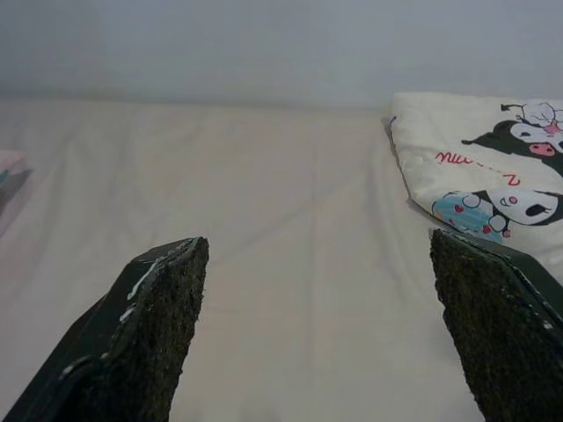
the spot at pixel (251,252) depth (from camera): 56 cm
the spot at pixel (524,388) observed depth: 6 cm
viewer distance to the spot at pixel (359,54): 83 cm
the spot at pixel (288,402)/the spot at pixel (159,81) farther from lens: the spot at pixel (159,81)
